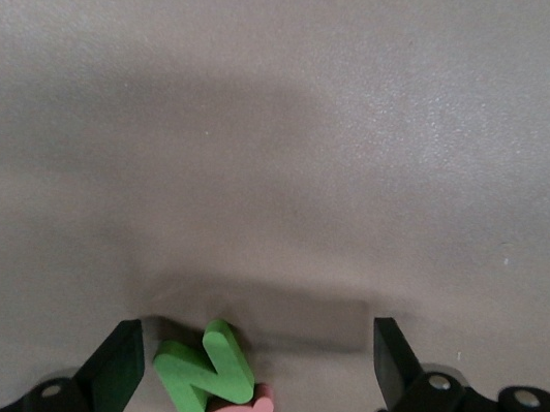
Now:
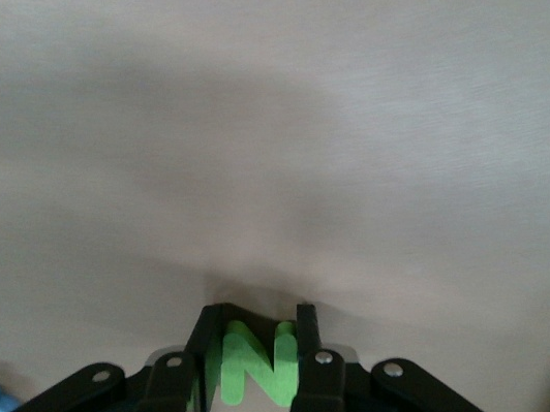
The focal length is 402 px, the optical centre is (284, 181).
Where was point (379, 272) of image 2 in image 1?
[477, 263]
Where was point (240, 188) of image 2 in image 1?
[334, 180]
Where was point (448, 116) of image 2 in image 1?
[549, 97]
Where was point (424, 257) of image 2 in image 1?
[524, 247]
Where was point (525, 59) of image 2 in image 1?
out of view
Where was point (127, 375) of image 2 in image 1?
on the gripper
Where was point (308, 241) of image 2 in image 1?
[404, 233]
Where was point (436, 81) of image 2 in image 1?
[537, 61]
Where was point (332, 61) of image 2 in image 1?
[429, 43]
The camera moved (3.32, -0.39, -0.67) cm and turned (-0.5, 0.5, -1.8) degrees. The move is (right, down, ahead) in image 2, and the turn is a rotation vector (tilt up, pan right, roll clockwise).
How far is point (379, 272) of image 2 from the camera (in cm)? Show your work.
Match in image 1: (477, 263)
Lens distortion: small
Without the rotation = (477, 263) rotated by (0.5, -0.5, 1.8) degrees = (470, 265)
Parallax in x = 470 − 379 = 91 px
Pixels from centre = 470 − 284 = 186 px
Depth = (focal length × move right − pixels from centre × move ahead) ÷ parallax = (402 × 3.32 − 186 × (-0.67)) ÷ 91 = (1334.64 − (-124.62)) ÷ 91 = 1459.26 ÷ 91 = 16.0 cm
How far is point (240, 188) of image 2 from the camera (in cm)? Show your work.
Match in image 1: (334, 180)
Lens distortion: small
Without the rotation = (334, 180) rotated by (0.5, -0.5, 1.8) degrees = (331, 178)
Parallax in x = 331 − 240 = 91 px
Pixels from centre = 331 − 284 = 47 px
Depth = (focal length × move right − pixels from centre × move ahead) ÷ parallax = (402 × 3.32 − 47 × (-0.67)) ÷ 91 = (1334.64 − (-31.49)) ÷ 91 = 1366.13 ÷ 91 = 15.0 cm
